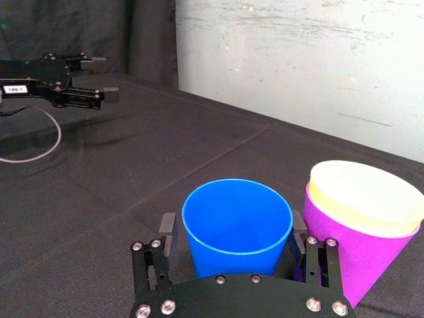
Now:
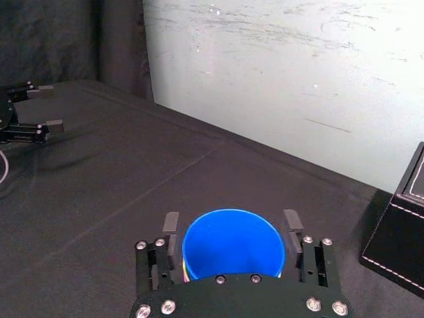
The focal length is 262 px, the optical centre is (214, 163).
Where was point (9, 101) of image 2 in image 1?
[66, 67]
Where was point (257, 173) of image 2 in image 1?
[311, 153]
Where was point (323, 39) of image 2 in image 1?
[364, 30]
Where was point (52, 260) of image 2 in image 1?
[115, 223]
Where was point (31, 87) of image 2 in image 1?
[84, 57]
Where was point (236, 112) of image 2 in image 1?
[265, 109]
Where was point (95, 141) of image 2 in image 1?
[136, 122]
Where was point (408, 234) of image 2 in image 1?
out of view
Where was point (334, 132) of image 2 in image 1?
[372, 126]
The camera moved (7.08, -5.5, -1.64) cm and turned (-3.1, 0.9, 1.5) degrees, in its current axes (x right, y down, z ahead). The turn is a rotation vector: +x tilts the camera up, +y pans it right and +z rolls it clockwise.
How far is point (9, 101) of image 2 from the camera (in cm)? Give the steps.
Same point in image 1: (66, 67)
Lens distortion: small
With the camera's turn undone = (66, 67) rotated by (3.1, -0.9, -1.5) degrees = (55, 54)
Disparity in y = 54 - 101 = -47 px
Pixels from centre = 54 - 163 = -109 px
Depth = (focal length * move down - pixels from centre * move ahead) / disparity = (262 * (-5.5) - (-109) * (-1.64)) / (-47) = (-1441 - 178.76) / (-47) = -1619.76 / (-47) = 34.5 cm
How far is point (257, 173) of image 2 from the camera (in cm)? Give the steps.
Same point in image 1: (311, 153)
Lens distortion: small
With the camera's turn undone = (311, 153) rotated by (3.1, -0.9, -1.5) degrees = (306, 136)
Disparity in x = 306 - 257 = 49 px
Pixels from centre = 306 - 214 = 92 px
Depth = (focal length * move right - pixels from centre * move ahead) / disparity = (262 * 7.08 - 92 * (-1.64)) / 49 = (1854.96 - (-150.88)) / 49 = 2005.84 / 49 = 40.9 cm
